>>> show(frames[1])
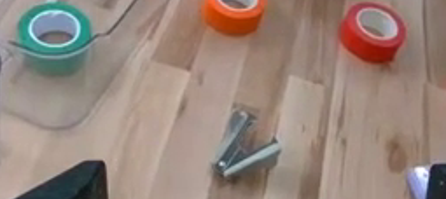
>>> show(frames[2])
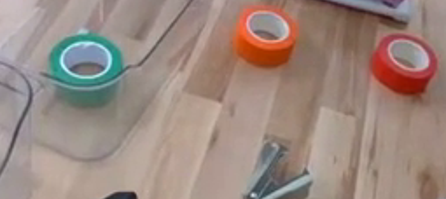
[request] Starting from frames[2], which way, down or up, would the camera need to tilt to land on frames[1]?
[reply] down
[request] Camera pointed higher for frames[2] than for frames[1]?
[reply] yes
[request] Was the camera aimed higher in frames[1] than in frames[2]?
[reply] no
